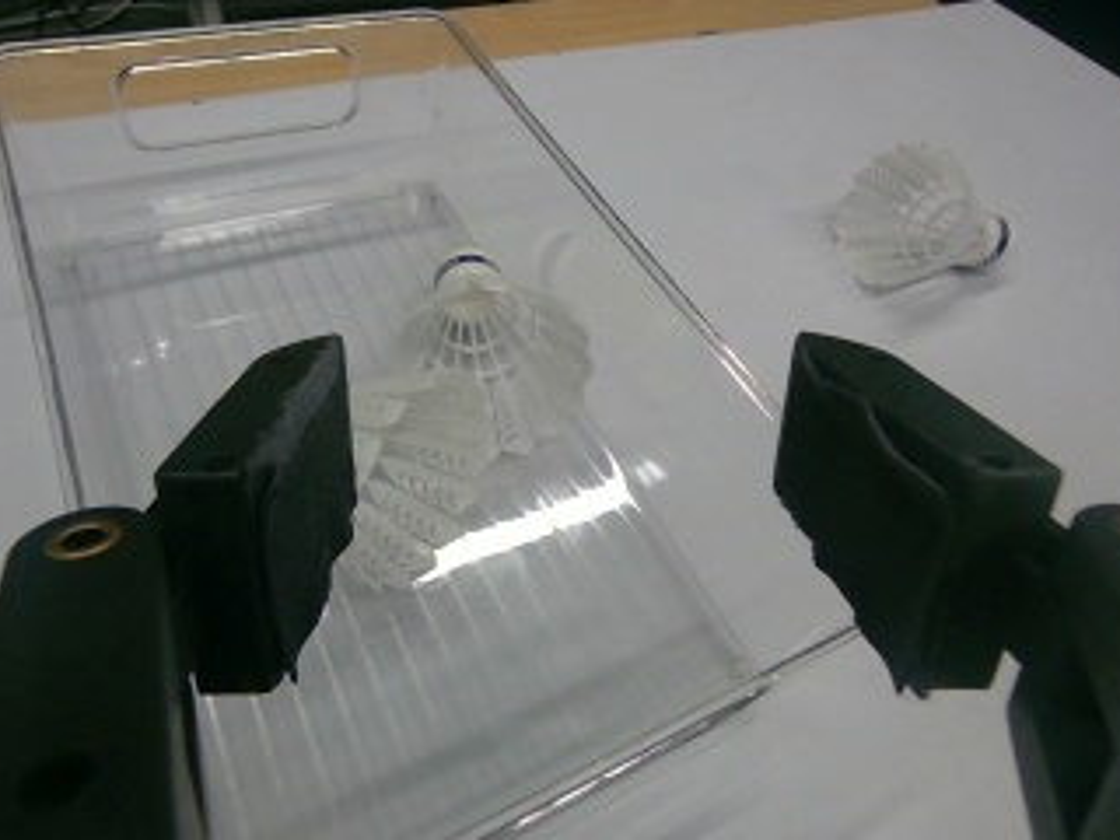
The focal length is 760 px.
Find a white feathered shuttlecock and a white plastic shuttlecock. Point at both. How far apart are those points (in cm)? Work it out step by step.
White feathered shuttlecock: at (414, 526), depth ≈ 23.9 cm
White plastic shuttlecock: at (915, 225), depth ≈ 35.5 cm
Difference in the image plane ≈ 25.3 cm
Depth difference = 35.5 - 23.9 = 11.6 cm
Total distance = √(difference in the image plane² + depth difference²) = √(25.3² + 11.6²) = 27.8 cm
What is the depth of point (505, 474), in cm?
25.7
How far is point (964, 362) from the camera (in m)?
0.330
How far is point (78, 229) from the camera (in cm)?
29.7
